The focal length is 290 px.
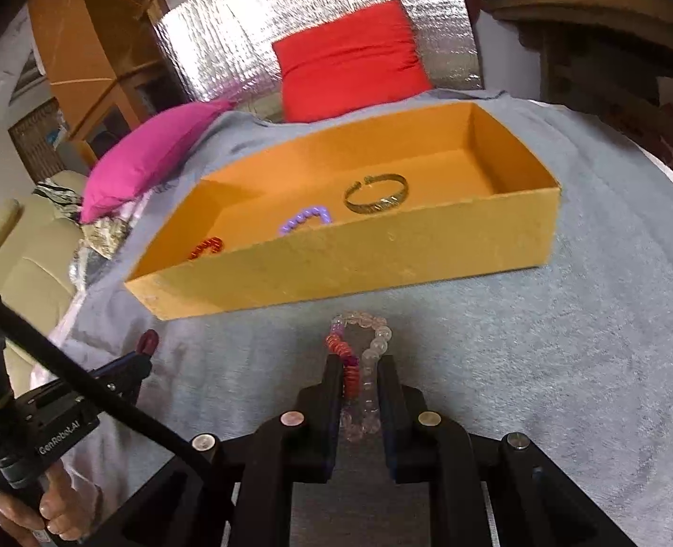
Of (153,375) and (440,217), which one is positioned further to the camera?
(153,375)

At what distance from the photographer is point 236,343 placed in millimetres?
212

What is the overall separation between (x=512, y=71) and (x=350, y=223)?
978 millimetres

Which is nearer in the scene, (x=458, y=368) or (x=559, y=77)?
(x=458, y=368)

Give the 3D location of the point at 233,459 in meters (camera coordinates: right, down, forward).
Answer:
(-0.029, 0.050, 0.064)

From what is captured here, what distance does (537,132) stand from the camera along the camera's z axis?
0.275 meters

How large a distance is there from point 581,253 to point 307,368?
0.697 ft

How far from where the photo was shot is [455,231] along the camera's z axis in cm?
15.2

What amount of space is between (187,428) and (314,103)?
739mm

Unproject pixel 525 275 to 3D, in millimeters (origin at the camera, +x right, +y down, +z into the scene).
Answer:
(128, 0, 167)

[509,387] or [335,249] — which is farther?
[335,249]

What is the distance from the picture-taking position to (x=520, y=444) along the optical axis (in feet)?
0.188

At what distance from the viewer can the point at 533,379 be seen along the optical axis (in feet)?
0.397

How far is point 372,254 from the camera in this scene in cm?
17.3

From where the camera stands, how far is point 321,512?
0.369 ft

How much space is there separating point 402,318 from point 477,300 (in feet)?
0.165

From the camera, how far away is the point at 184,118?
21.50 inches

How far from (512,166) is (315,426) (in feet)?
0.747

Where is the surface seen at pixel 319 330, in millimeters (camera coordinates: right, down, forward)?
(-12, 38, 194)

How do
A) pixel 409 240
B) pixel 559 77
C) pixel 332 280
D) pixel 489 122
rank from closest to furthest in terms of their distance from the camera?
pixel 409 240, pixel 332 280, pixel 489 122, pixel 559 77

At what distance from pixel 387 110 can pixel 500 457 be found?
0.591 metres

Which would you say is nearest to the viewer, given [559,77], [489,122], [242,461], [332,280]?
[242,461]

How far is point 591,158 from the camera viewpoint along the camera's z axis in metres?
0.215
